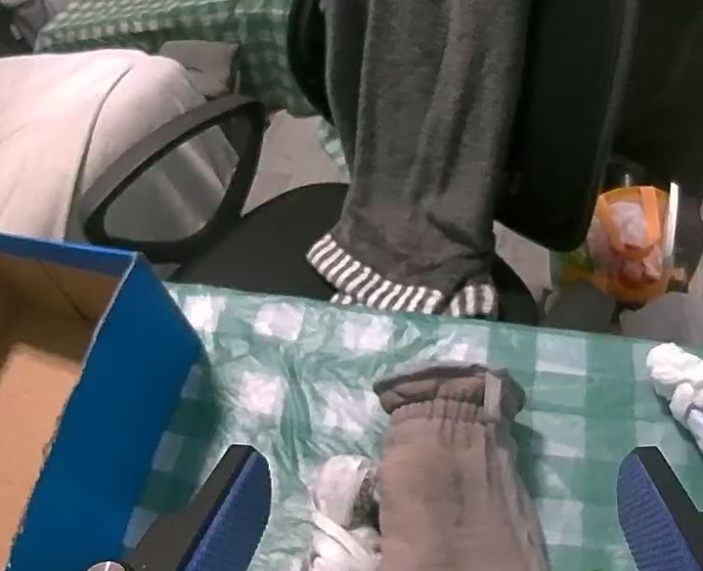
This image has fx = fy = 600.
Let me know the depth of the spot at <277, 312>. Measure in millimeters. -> 456
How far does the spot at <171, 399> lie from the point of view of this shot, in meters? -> 0.419
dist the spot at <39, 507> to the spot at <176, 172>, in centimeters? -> 110.6
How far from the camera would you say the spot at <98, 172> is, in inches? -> 43.7
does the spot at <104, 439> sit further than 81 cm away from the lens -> Nope.
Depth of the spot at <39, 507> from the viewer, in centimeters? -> 28.9
